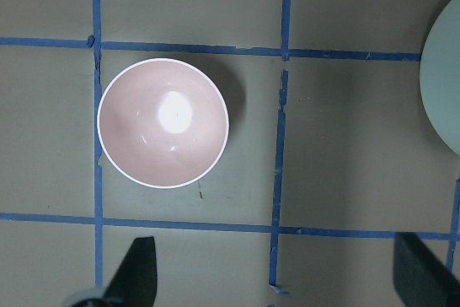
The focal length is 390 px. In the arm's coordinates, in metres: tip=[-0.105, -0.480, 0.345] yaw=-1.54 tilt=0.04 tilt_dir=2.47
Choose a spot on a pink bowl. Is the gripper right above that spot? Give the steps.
Pink bowl: pixel (163, 113)
Spot straight below the gripper: (257, 114)
Offset right in the image ≈ -0.121 m
Offset up in the image ≈ 0.003 m
Image right, in the arm's axes = (cos(yaw), sin(yaw)) = (cos(-1.54), sin(-1.54)) = (0.031, -1.000)
Image up, in the arm's axes = (-sin(yaw), cos(yaw)) = (1.000, 0.031)
Move = offset right * image right + offset up * image up = -0.121 * (0.031, -1.000) + 0.003 * (1.000, 0.031) = (-0.001, 0.121) m
Target = tip + move = (-0.105, -0.480) + (-0.001, 0.121) = (-0.106, -0.359) m
Length of the move = sqrt((-0.001)^2 + 0.121^2) = 0.121 m
Lined up (within 0.02 m)? 0.121 >= 0.02, so no
